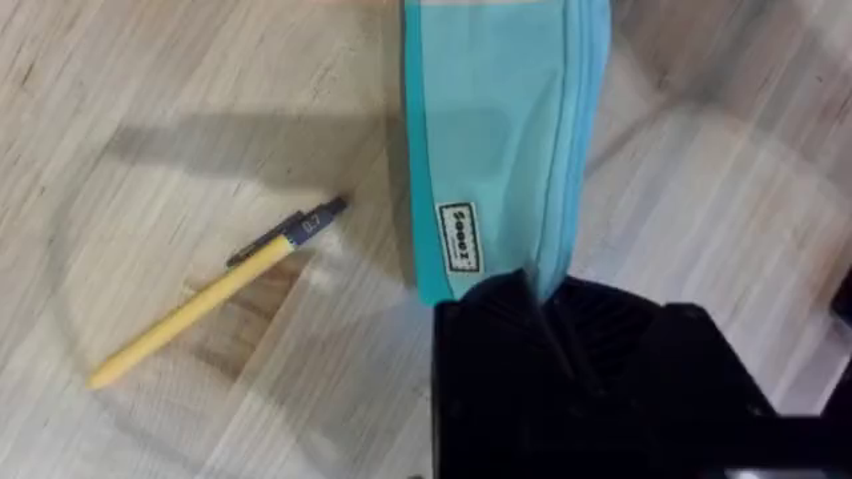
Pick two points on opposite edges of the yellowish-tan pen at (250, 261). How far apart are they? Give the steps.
Physical size: about 14.5 cm
Endpoints: (87, 382), (338, 197)
Size in pixels = sqrt((338 - 87)^2 + (382 - 197)^2) = 312 px
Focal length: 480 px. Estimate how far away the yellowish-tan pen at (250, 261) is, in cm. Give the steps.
Distance = focal length * physical size / size in pixels = 480 * 14.5 / 312 = 22.3 cm
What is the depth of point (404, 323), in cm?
26.3
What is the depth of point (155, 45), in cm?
22.3
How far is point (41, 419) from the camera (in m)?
0.23
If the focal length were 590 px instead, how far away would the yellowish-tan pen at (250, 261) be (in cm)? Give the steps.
Distance = focal length * physical size / size in pixels = 590 * 14.5 / 312 = 27.4 cm
